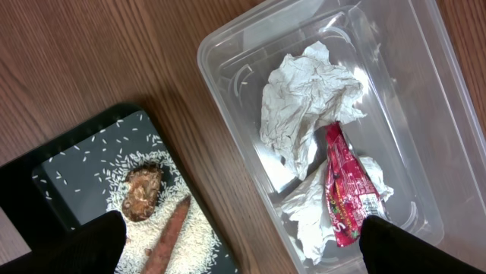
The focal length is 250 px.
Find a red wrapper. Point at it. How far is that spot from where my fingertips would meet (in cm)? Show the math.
Where the fingertips would meet: at (241, 225), depth ≈ 9.5 cm
Red wrapper: at (351, 194), depth ≈ 27.2 cm
Forward = object depth - fingertip depth = 27.2 - 9.5 = 17.7 cm
Right of the fingertips ≈ 12.1 cm
Down from the fingertips ≈ 2.9 cm
Straight-line distance = √(forward² + right² + down²) = √(17.7² + 12.1² + 2.9²) = 21.6 cm
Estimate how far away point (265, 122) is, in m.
0.29
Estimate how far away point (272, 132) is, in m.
0.29
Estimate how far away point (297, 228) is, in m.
0.30
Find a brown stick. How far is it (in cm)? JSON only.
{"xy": [159, 259], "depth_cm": 28.7}
